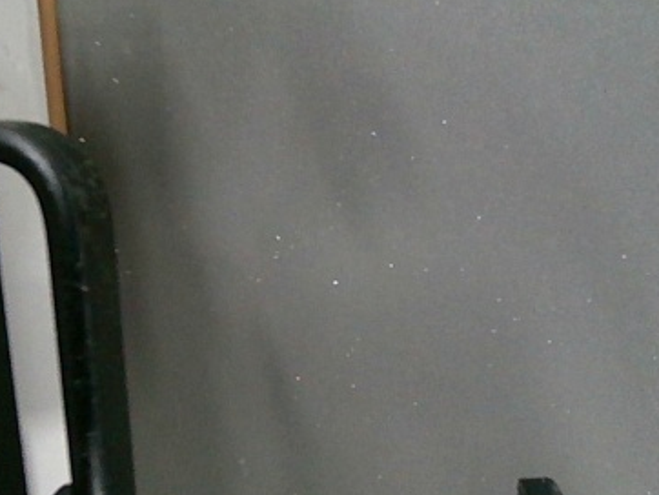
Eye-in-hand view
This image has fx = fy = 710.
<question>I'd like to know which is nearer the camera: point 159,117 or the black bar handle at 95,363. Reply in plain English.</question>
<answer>When point 159,117 and the black bar handle at 95,363 are compared by distance to the camera, the closer is the black bar handle at 95,363.</answer>
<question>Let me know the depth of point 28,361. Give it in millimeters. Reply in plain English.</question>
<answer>The camera sees point 28,361 at a depth of 178 millimeters.</answer>
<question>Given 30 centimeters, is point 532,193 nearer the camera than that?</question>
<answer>Yes.</answer>
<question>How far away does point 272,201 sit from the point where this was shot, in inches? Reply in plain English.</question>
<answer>Point 272,201 lies at roughly 11.0 inches from the camera.</answer>
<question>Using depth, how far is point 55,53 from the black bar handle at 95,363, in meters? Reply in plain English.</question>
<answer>Point 55,53 and the black bar handle at 95,363 are 0.198 meters apart.</answer>
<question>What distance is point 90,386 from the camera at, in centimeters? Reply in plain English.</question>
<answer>From the lens, point 90,386 is about 12.7 centimeters away.</answer>
